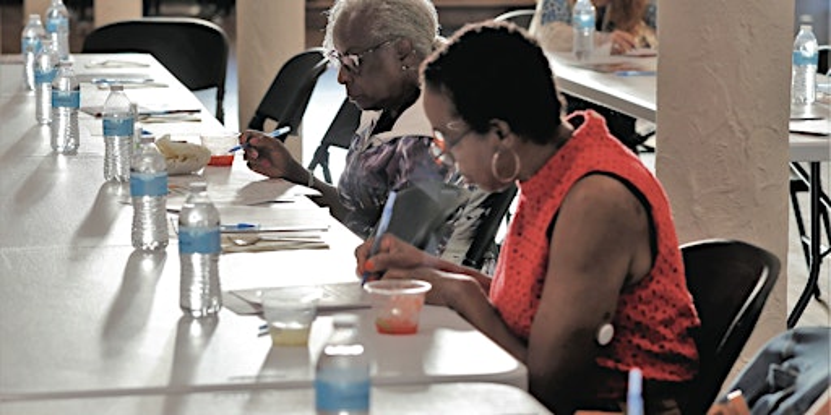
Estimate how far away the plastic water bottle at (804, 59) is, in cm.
562.1
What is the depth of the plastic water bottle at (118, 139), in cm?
409.0
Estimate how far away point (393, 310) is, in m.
2.588
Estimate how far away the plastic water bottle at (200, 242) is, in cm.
276.8
